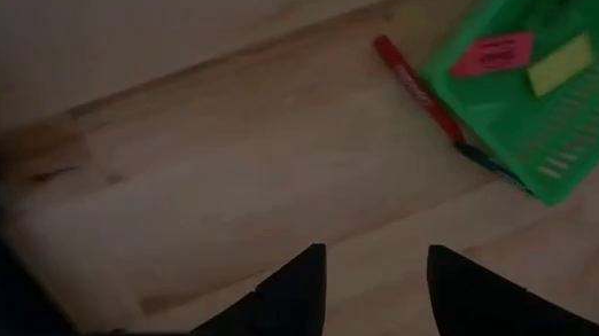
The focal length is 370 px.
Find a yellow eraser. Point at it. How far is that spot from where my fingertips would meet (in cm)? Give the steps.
Where the fingertips would meet: pixel (382, 264), depth ≈ 11.0 cm
Yellow eraser: pixel (570, 59), depth ≈ 24.4 cm
Ahead = object depth − fingertip depth = 24.4 − 11.0 = 13.4 cm
Right of the fingertips ≈ 13.8 cm
Down from the fingertips ≈ -11.2 cm
Total distance = √(ahead² + right² + down²) = √(13.4² + 13.8² + (-11.2)²) = 22.3 cm
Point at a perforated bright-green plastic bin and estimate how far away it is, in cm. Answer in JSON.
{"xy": [550, 134], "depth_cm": 25.1}
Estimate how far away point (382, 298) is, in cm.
29.3
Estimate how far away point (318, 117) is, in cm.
23.4
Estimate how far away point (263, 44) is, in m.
0.21
